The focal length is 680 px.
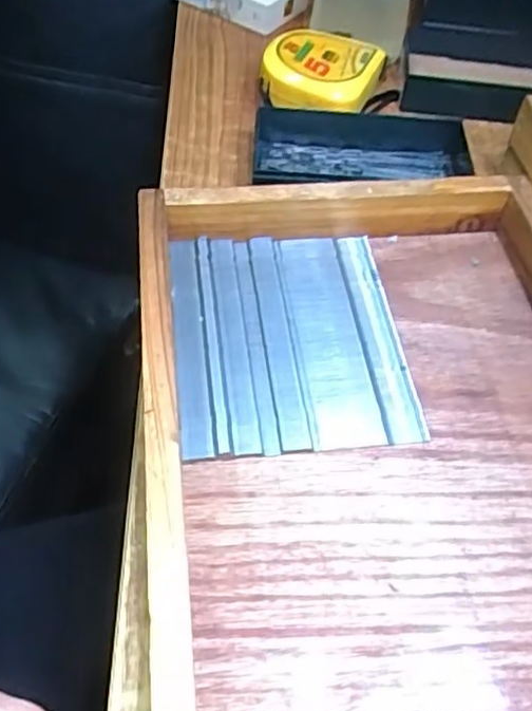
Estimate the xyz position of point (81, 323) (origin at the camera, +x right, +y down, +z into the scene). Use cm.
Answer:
(-20.9, -3.6, 77.4)

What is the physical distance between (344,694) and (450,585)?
0.180 feet

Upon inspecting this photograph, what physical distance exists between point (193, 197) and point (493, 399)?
16.9 cm

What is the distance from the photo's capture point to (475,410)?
29.6 centimetres

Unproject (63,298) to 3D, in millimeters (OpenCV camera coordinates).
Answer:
(-230, -65, 776)

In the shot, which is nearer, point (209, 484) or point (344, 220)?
point (209, 484)

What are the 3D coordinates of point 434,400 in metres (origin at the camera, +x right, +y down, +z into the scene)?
(0.074, 0.020, 0.298)

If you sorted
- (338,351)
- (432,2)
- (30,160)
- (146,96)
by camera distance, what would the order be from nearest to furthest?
(338,351)
(432,2)
(146,96)
(30,160)

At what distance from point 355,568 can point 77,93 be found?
2.176ft

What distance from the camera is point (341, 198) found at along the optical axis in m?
0.340

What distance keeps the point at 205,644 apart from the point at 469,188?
0.249 meters

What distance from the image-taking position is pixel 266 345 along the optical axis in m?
0.310

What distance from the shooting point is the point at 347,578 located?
24.9 cm

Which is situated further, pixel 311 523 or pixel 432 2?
pixel 432 2

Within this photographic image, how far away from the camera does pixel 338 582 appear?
0.248 metres

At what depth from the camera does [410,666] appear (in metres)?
0.231

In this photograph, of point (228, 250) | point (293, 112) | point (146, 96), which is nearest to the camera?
point (228, 250)

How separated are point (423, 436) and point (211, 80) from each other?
0.931ft

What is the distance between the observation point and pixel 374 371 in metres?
0.306

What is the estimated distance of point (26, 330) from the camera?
74.8 centimetres

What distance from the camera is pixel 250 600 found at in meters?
0.242

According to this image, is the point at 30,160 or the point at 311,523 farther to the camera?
the point at 30,160

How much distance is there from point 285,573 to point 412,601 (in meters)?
0.046
